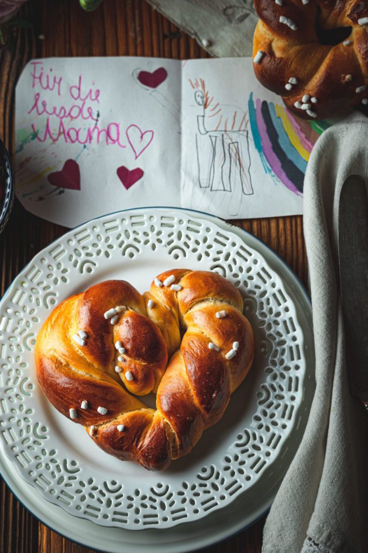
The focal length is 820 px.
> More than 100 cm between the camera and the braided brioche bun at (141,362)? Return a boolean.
false
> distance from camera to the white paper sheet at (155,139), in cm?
approximately 65 cm
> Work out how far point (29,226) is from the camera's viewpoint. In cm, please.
approximately 64 cm
